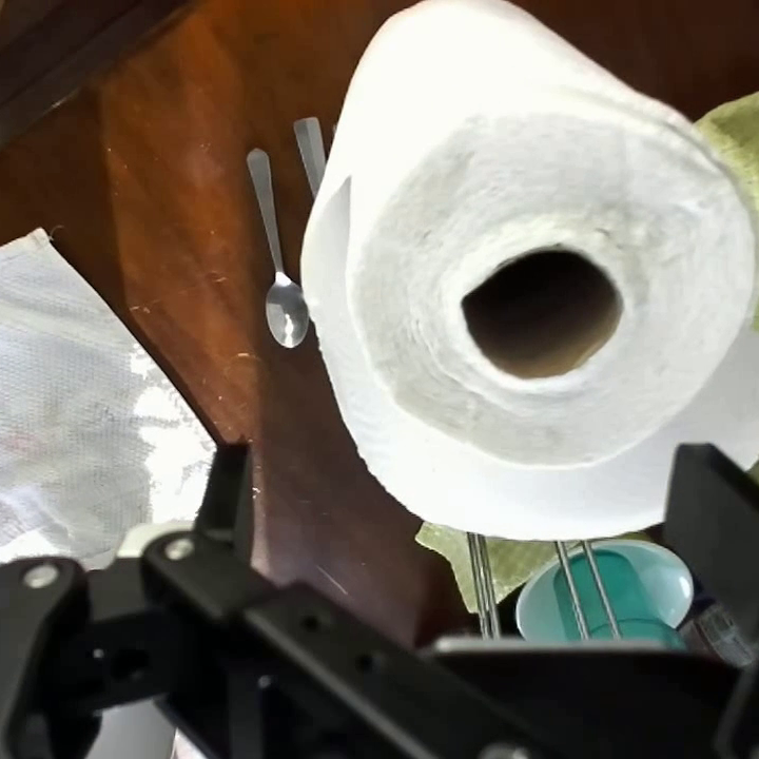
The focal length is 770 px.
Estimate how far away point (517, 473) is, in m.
0.285
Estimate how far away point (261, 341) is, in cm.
55.4
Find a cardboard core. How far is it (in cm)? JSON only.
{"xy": [545, 307], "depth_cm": 24.0}
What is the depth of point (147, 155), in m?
0.490
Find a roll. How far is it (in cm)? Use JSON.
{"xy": [536, 240], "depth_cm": 21.3}
